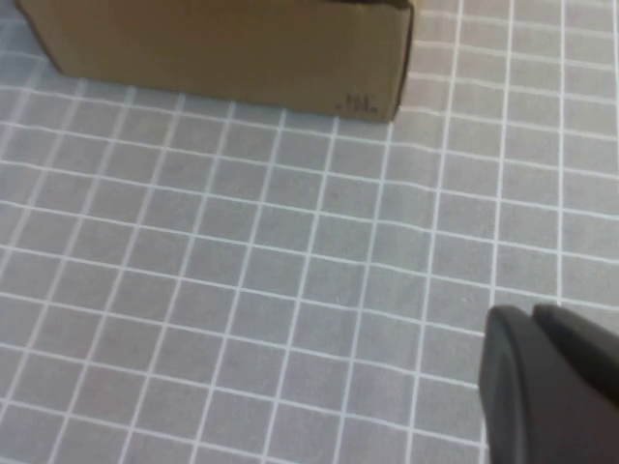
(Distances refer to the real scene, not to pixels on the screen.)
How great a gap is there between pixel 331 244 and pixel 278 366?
0.353 ft

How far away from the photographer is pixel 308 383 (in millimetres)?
422

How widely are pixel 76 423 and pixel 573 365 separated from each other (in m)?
0.403

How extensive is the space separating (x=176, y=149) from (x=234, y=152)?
5.2 centimetres

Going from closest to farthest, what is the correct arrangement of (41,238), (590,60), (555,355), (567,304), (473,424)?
(555,355)
(473,424)
(567,304)
(41,238)
(590,60)

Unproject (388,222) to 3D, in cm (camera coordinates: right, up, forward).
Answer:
(7.1, 1.3, 47.6)

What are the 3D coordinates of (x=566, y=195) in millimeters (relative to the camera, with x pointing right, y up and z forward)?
(217, 35, 480)

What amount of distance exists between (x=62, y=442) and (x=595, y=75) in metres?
0.535

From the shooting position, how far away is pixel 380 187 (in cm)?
49.1

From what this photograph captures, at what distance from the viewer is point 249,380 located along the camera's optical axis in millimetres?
424

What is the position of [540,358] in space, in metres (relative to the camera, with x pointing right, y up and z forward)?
(0.035, -0.017, 0.086)

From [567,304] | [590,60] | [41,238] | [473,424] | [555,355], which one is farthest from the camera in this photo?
[590,60]

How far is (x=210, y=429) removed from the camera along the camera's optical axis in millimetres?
410

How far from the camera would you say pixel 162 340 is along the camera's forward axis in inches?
17.34

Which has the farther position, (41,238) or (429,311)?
(41,238)

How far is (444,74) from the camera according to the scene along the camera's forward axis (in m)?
0.539

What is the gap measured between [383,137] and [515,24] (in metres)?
0.182

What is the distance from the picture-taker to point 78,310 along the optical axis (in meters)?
0.454

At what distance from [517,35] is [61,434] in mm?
518

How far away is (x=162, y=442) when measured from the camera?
0.408 meters

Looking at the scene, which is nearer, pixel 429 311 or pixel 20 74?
pixel 429 311

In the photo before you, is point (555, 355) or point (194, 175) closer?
point (555, 355)

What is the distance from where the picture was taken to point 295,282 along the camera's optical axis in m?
0.456
